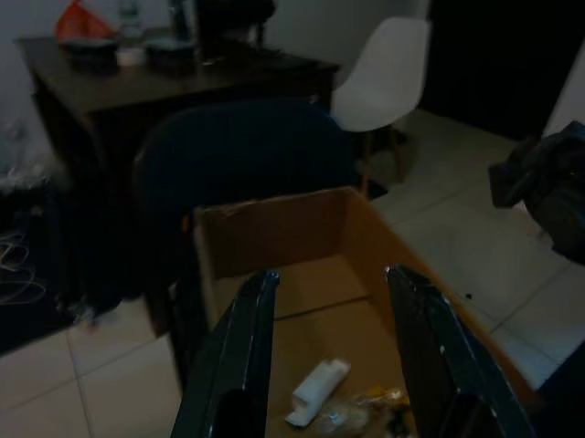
> What depth does the camera see point x=420, y=322 at? Give it in m. Number only.
0.083
> Find the depth of the yellowish crinkly wrapper @ x=370, y=406. Give it in m. Number only.
0.519
> I want to know how far point x=389, y=398 is from the camera. Give it in m. Number only.
0.519
> So is point x=172, y=318 further from the camera than 0.52 m, would you say?
Yes.
> Determine whether point x=50, y=404 or point x=343, y=222 is closer to the camera.
point x=343, y=222
> What's the range from the camera to point x=69, y=78? Give it in m. Number only.
0.906
